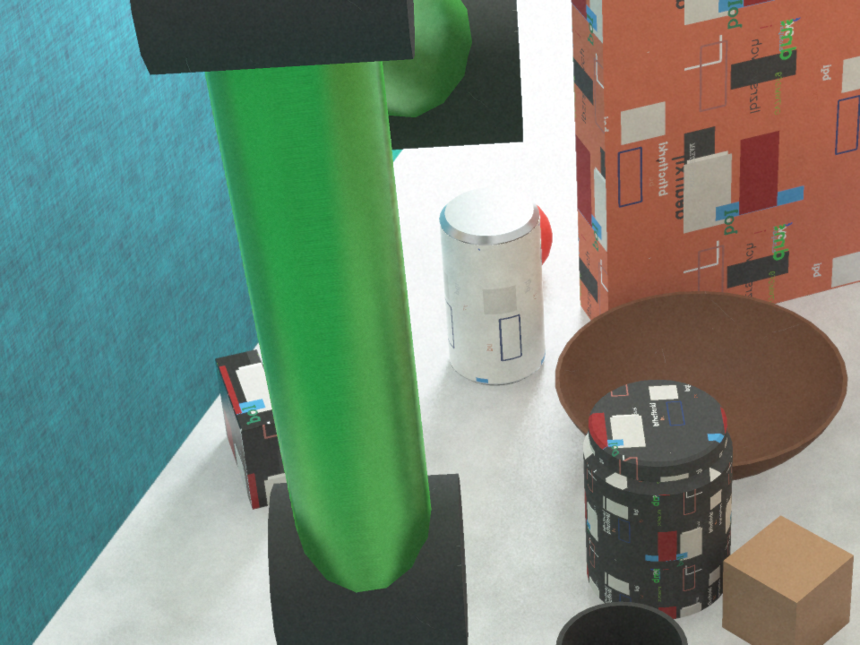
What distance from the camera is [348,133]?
769 mm

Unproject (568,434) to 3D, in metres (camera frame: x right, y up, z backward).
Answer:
(0.091, -0.073, -1.421)

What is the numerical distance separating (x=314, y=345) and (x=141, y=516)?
0.558m

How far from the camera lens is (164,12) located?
701 millimetres

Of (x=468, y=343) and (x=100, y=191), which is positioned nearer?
(x=468, y=343)

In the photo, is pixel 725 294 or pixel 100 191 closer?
pixel 725 294

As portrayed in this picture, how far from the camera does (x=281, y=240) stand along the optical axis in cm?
80.7

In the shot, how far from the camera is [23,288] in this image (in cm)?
160.6

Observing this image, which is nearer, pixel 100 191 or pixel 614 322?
pixel 614 322

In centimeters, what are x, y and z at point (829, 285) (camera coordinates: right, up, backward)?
(28.1, 2.6, -152.9)

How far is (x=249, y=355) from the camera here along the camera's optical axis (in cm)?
140.4

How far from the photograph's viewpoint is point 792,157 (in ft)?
4.772

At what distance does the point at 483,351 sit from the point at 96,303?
0.402m

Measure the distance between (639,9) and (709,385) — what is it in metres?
0.261

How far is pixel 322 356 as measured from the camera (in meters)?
0.859

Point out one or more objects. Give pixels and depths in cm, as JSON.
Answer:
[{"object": "block", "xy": [786, 588], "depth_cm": 121.5}, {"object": "bowl", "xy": [718, 356], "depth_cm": 145.3}]

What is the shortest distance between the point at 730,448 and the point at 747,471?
3.47 inches

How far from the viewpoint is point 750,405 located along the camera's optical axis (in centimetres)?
142.6
